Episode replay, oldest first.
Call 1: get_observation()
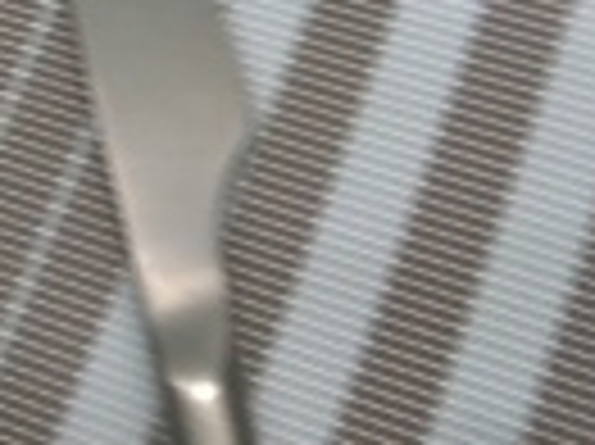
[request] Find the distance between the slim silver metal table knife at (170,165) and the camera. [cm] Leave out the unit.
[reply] 13.7
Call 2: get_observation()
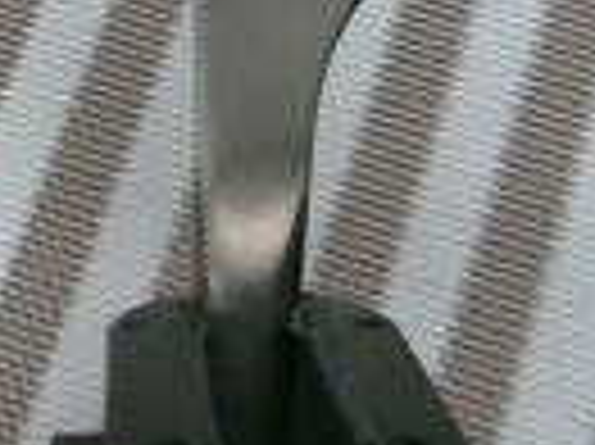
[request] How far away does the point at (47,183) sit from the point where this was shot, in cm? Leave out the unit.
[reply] 15.6
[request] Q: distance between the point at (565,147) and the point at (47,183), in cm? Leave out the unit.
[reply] 8.4
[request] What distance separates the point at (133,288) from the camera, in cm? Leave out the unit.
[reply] 15.3
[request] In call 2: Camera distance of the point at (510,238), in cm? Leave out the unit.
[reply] 16.3
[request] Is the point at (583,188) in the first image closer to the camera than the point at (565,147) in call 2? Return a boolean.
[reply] true
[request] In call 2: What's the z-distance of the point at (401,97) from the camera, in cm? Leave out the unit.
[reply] 16.8
